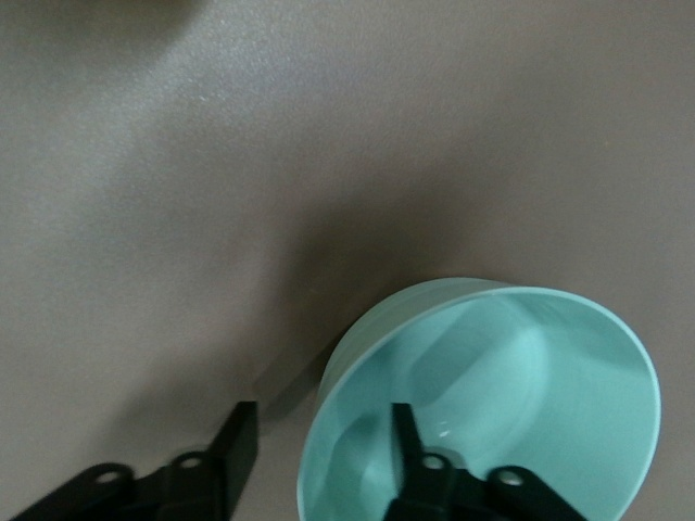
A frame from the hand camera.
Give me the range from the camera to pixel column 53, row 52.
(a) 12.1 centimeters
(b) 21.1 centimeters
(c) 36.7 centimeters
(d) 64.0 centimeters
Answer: a
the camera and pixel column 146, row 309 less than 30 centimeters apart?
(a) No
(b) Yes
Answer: b
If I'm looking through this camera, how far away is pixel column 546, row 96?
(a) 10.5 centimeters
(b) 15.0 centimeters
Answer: b
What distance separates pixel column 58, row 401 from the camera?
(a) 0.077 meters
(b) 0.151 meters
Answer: b
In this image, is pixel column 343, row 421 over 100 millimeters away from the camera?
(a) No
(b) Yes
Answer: b
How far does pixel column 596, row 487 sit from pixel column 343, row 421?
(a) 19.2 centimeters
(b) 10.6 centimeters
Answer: b
